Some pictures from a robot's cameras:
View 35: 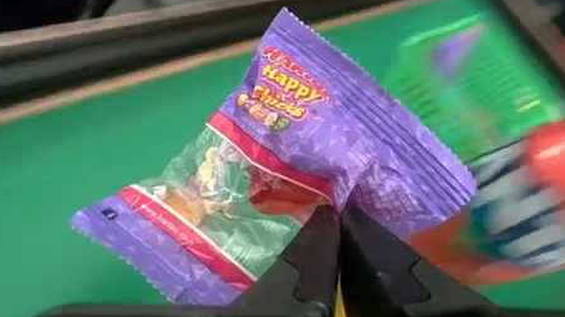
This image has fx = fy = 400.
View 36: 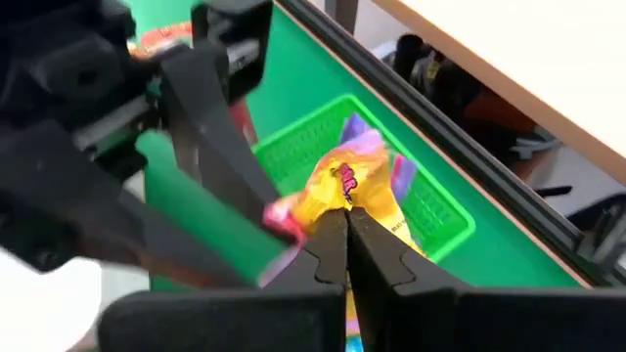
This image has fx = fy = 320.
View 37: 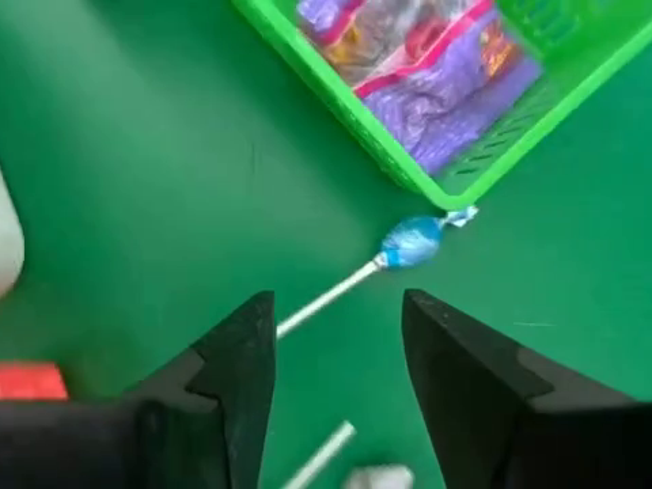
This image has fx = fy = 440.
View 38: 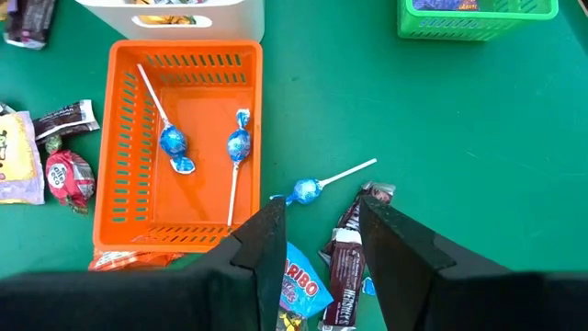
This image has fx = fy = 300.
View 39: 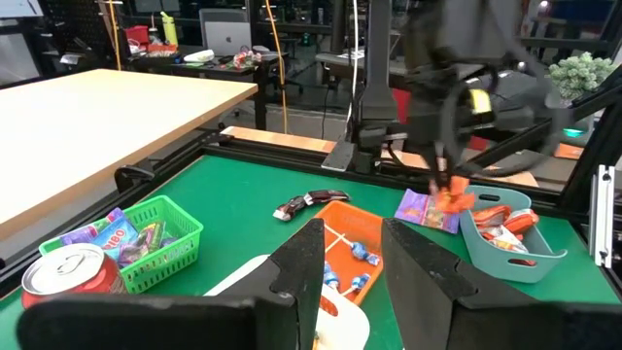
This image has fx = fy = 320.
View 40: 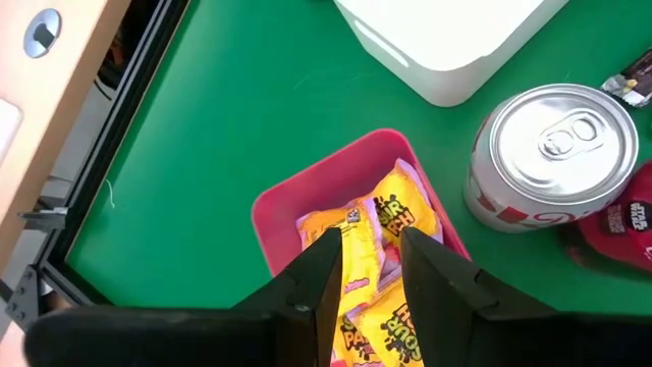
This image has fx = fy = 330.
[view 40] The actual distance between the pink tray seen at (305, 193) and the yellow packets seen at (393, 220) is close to 7.0 cm.
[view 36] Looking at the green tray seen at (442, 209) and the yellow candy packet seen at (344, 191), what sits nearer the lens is the yellow candy packet.
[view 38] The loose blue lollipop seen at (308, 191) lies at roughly 24.4 cm from the camera.
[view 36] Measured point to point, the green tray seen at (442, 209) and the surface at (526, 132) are 68.0 cm apart.
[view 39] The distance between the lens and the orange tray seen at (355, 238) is 46.3 cm.
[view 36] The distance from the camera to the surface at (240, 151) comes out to 11.4 cm.
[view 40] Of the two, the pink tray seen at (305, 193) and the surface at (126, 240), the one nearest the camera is the pink tray seen at (305, 193).
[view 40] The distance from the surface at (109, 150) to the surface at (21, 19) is 32.3 cm.
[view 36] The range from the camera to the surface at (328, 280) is 6.2 cm.
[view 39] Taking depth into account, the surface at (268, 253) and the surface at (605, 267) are 48.0 cm apart.
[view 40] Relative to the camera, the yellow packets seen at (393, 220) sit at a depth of 24.2 cm.
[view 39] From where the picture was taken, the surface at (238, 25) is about 214.3 cm away.
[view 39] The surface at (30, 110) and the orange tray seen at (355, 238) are 97.1 cm apart.
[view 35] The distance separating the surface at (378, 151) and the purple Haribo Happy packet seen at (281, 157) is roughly 2.6 cm.
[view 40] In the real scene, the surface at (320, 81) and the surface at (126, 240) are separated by 28.2 cm, point to point.
